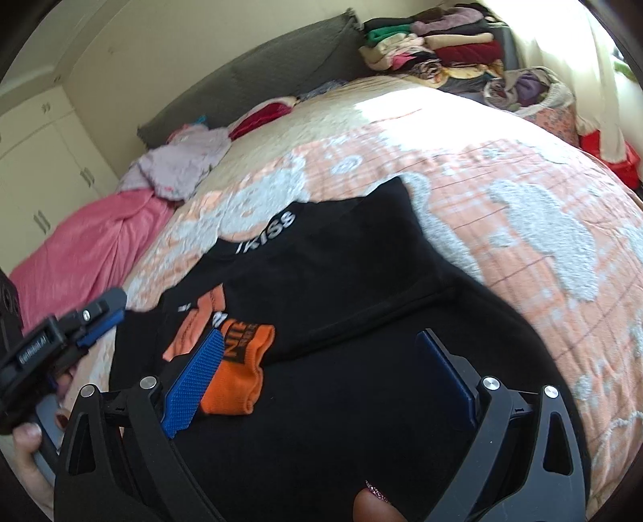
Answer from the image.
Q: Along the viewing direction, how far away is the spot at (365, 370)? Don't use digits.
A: One hundred fifty-seven millimetres
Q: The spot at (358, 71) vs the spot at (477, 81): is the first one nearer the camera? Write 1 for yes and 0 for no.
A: 0
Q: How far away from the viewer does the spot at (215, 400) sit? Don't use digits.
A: One hundred sixty-seven millimetres
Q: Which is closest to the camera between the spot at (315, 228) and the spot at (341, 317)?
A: The spot at (341, 317)
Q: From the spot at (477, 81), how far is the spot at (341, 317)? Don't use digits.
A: One thousand six hundred seventy-two millimetres
